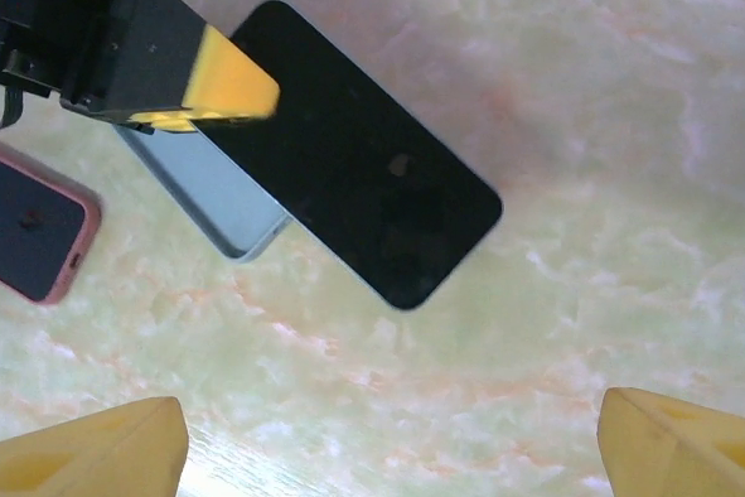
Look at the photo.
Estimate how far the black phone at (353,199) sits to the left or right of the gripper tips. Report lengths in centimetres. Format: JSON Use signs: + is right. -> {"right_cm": -1.5}
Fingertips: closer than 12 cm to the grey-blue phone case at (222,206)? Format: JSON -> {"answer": false}
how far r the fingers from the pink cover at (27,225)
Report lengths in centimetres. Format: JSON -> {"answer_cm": 33.5}
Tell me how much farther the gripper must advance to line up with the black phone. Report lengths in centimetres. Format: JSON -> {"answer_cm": 13.3}
